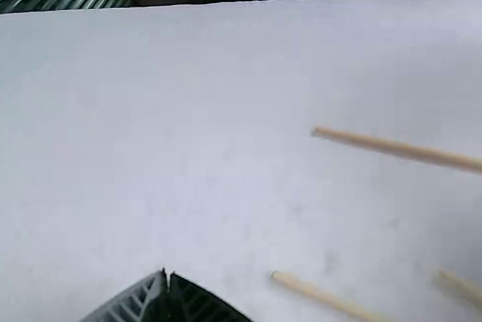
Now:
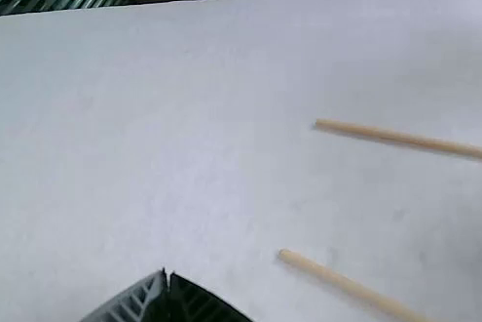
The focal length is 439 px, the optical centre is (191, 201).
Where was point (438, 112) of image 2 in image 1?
[436, 124]
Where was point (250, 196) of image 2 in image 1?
[249, 202]
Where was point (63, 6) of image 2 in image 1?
[65, 5]
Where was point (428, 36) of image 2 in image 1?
[428, 48]
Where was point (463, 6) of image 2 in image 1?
[462, 19]
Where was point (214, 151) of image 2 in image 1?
[214, 156]
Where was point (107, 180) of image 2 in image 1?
[107, 181]
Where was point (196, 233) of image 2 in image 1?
[194, 237]
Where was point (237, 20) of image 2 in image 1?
[239, 26]
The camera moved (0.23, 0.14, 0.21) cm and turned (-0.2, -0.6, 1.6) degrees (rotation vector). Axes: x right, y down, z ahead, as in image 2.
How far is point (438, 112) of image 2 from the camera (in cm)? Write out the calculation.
In image 1: (436, 124)
Lens distortion: small
Corrected for the turn = (436, 124) rotated by (0.2, 0.6, -1.6) degrees = (440, 115)
Parallax in y = 115 - 112 = 3 px, too small to triangulate
Depth by eye ≈ 28.6 cm
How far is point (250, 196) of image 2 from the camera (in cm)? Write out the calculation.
In image 1: (249, 202)
Lens distortion: small
Corrected for the turn = (249, 202) rotated by (0.2, 0.6, -1.6) degrees = (254, 199)
Parallax in x = 254 - 250 = 4 px, too small to triangulate
Depth by eye ≈ 27.3 cm
